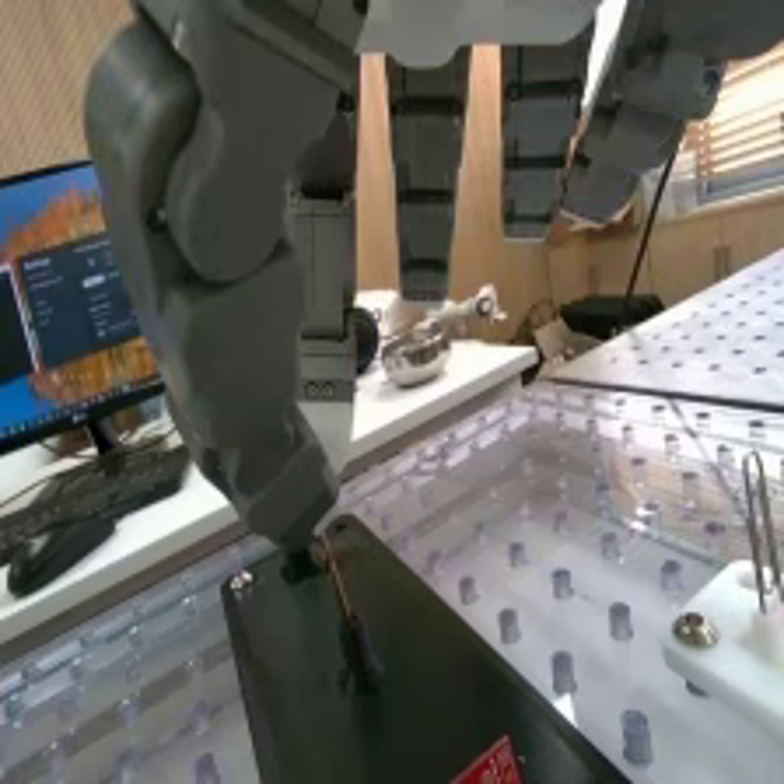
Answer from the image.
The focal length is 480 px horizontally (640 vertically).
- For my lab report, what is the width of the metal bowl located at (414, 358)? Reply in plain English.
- Close to 10.9cm.
